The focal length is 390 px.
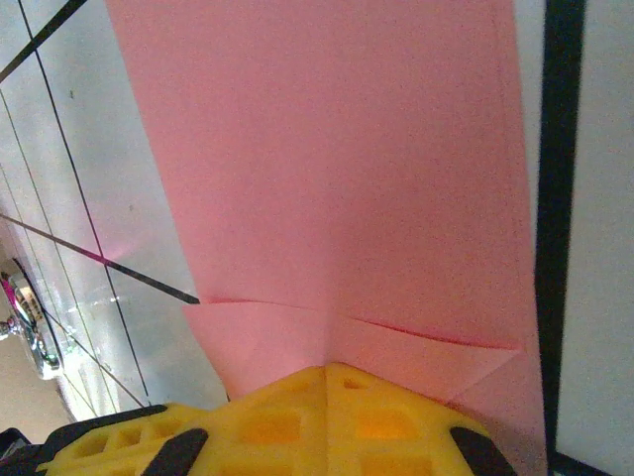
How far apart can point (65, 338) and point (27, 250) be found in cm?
9.1

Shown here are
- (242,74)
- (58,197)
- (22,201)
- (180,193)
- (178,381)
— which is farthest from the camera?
(22,201)

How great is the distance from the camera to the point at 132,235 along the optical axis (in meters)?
0.157

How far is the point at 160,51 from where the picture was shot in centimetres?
10.0

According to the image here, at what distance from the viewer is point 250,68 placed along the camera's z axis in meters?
0.080

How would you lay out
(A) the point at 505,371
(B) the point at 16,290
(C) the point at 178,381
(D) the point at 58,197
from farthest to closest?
(B) the point at 16,290
(D) the point at 58,197
(C) the point at 178,381
(A) the point at 505,371

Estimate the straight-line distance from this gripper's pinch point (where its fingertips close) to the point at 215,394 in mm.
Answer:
75

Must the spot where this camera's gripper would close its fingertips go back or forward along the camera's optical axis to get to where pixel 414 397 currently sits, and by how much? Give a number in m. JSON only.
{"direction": "back", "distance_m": 0.020}

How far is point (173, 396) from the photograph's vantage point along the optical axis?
18.9 centimetres

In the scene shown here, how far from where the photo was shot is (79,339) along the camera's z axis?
322 mm

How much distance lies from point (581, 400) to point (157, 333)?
164 mm

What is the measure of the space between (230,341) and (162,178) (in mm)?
55

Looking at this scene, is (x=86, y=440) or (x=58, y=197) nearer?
(x=86, y=440)

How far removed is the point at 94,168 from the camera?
16.3 cm

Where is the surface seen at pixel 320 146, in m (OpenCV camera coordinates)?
(0.001, -0.018, 0.073)

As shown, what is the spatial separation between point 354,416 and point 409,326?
0.019 metres

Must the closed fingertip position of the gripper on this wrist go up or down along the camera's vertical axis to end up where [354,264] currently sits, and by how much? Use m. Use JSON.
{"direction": "up", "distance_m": 0.030}

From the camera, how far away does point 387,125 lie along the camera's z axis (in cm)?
6.2

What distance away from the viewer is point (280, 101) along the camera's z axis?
0.077 metres

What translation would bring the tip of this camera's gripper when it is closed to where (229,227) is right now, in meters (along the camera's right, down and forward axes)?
(-0.025, -0.038, 0.012)

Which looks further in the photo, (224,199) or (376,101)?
(224,199)

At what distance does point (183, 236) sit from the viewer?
0.125 m

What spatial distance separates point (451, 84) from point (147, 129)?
0.097 m

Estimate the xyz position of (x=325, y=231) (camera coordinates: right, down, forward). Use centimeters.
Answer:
(0.2, -0.2, 8.0)

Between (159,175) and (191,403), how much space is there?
4.17 inches

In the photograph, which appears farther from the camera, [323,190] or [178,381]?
[178,381]

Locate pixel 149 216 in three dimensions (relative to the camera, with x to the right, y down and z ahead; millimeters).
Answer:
(-60, -9, 140)
